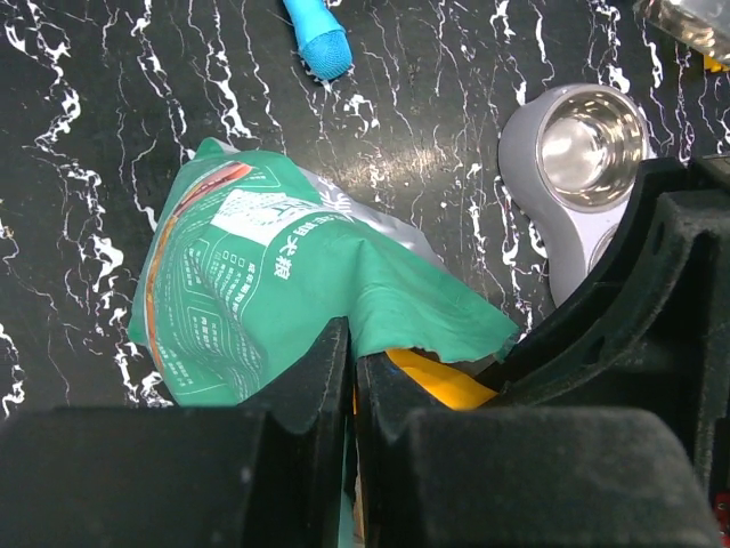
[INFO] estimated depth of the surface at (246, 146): 46.8 cm.
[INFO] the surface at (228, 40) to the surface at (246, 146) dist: 10.8 cm.
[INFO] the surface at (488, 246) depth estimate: 52.1 cm.
